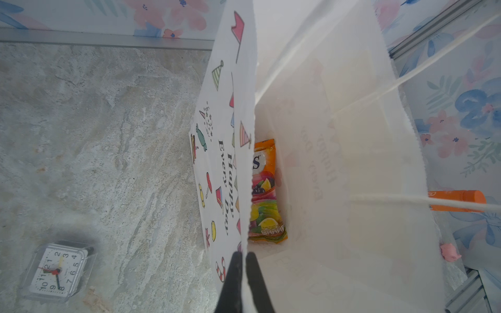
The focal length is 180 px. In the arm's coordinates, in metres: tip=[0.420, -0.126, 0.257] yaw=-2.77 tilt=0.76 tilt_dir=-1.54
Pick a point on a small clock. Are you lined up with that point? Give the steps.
Small clock: at (58, 272)
Going straight down, the gripper lands at: (205, 223)
Gap right in the image ≈ -0.187 m
Gap up in the image ≈ -0.052 m
Image right, in the arm's axes = (cos(yaw), sin(yaw)) = (cos(-2.77), sin(-2.77)) = (-0.932, -0.363)
Image up, in the arm's axes = (-sin(yaw), cos(yaw)) = (0.363, -0.932)
Move = gap right × image right + gap up × image up = -0.187 × (-0.932, -0.363) + (-0.052) × (0.363, -0.932) = (0.155, 0.116) m
Goal = tip + move = (0.420, -0.126) + (0.155, 0.116) = (0.575, -0.010) m
Length of the move = √(0.155² + 0.116²) = 0.194 m
Lined up (within 0.02 m)? 0.194 ≥ 0.02, so no
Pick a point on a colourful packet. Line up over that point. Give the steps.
Colourful packet: at (267, 228)
Going straight down, the gripper lands at: (205, 223)
Gap right in the image ≈ 0.087 m
Gap up in the image ≈ -0.005 m
Image right, in the arm's axes = (cos(yaw), sin(yaw)) = (cos(-2.77), sin(-2.77)) = (-0.932, -0.363)
Image up, in the arm's axes = (-sin(yaw), cos(yaw)) = (0.363, -0.932)
Move = gap right × image right + gap up × image up = 0.087 × (-0.932, -0.363) + (-0.005) × (0.363, -0.932) = (-0.083, -0.027) m
Goal = tip + move = (0.420, -0.126) + (-0.083, -0.027) = (0.337, -0.153) m
Length of the move = √((-0.083)² + (-0.027)²) = 0.087 m
Lined up before the move (within 0.02 m)? 0.087 ≥ 0.02, so no
